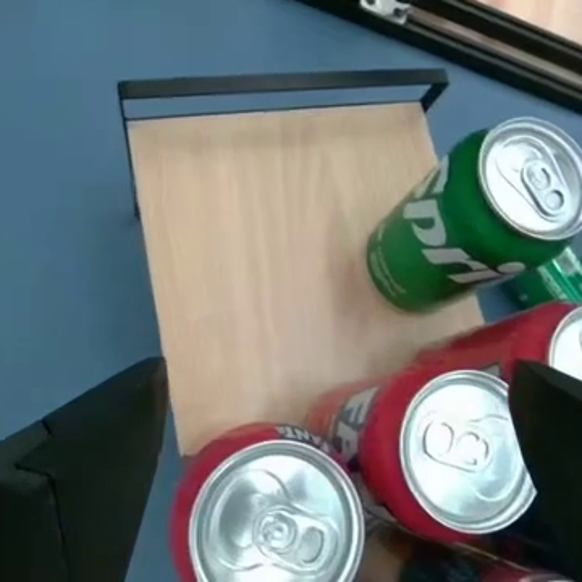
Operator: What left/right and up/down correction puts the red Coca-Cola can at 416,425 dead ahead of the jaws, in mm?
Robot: 29 millimetres right, 46 millimetres down
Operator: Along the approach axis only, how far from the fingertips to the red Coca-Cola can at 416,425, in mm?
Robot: 50 millimetres
